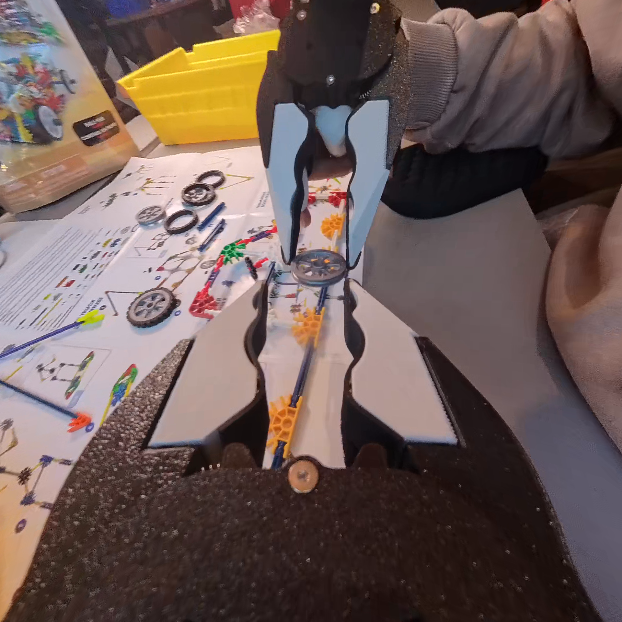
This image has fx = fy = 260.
* **the grey hub at column 318, row 268 range from camera:** 179 mm
* **the cardboard toy box at column 50, row 111 depth (from camera):** 388 mm
* **closest to lens, point column 363, row 120 or point column 267, row 271:** Point column 363, row 120
* **range offset the grey knitted sleeve at column 488, row 77 behind point column 212, row 386:** 154 mm
* **deeper of point column 282, row 314 and point column 219, row 357:** Point column 282, row 314
* **farther object (point column 58, row 372 | point column 209, row 167):** Point column 209, row 167
